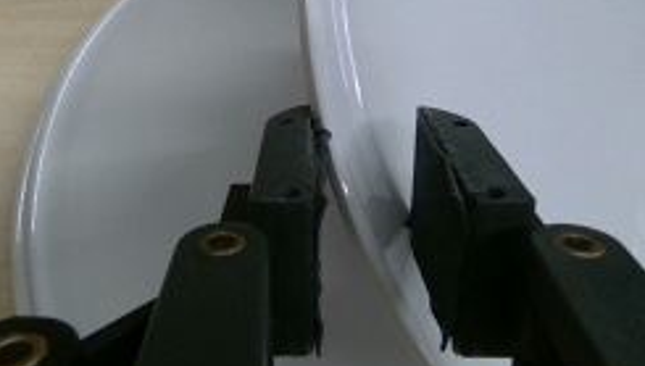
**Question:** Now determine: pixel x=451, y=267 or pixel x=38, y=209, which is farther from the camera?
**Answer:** pixel x=38, y=209

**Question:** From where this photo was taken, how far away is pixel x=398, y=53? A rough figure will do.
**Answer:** around 13 centimetres

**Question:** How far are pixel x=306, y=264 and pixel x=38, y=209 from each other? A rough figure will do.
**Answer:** around 7 centimetres

